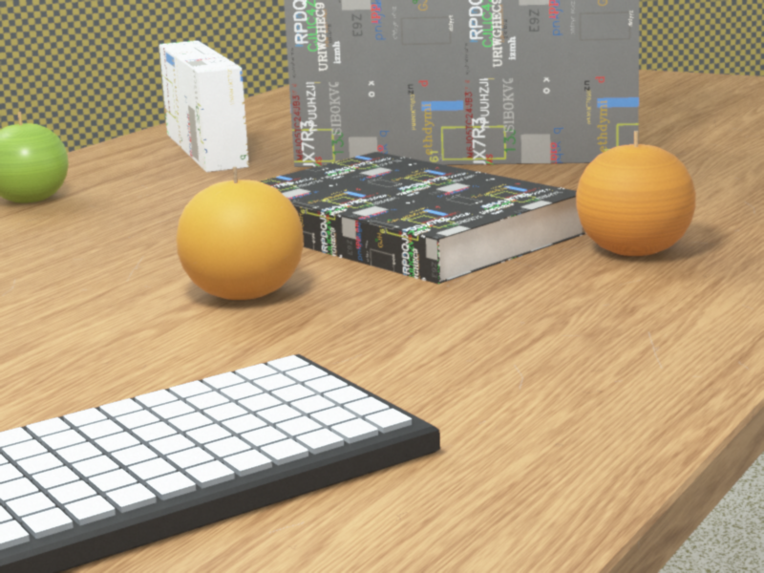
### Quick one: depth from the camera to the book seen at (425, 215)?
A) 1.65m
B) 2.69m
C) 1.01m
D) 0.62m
C) 1.01m

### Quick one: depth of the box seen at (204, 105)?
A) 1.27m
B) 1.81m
A) 1.27m

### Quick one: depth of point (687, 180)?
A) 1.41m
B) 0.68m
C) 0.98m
C) 0.98m

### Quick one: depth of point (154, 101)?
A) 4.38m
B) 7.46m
A) 4.38m

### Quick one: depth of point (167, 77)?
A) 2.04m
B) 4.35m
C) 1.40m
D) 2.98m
C) 1.40m

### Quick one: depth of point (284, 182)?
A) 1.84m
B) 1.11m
B) 1.11m

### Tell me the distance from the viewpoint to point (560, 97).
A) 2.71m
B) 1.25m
B) 1.25m

